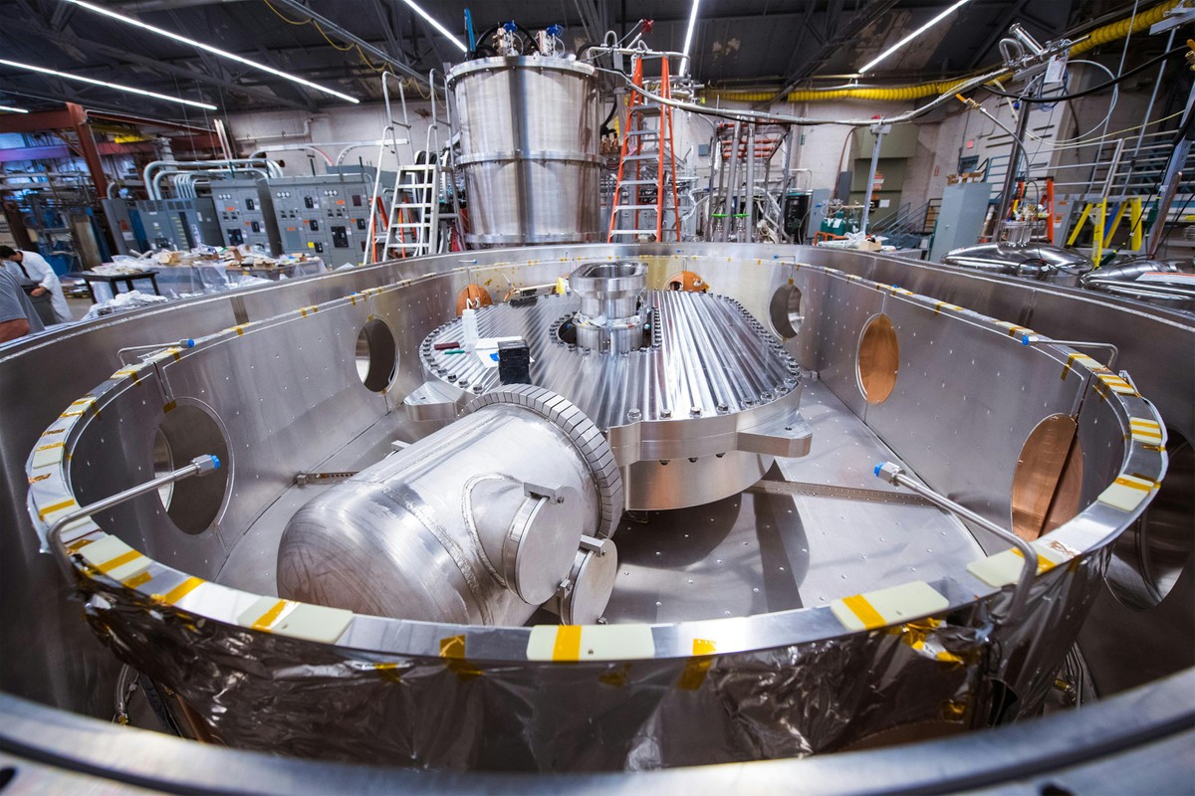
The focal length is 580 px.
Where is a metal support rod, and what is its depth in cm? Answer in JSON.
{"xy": [127, 496], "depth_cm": 172.2}
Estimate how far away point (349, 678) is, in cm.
144.9
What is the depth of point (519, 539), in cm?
206.5
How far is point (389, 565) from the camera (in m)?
1.936
